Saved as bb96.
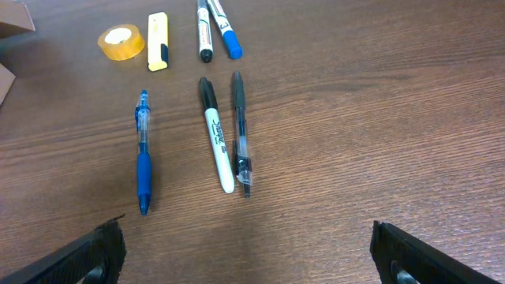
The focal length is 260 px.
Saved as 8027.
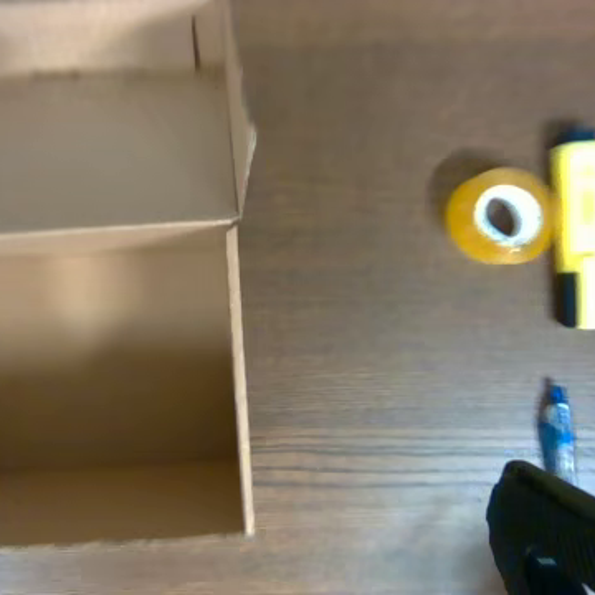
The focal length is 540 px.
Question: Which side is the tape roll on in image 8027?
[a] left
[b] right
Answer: b

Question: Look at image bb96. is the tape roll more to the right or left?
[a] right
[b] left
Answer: b

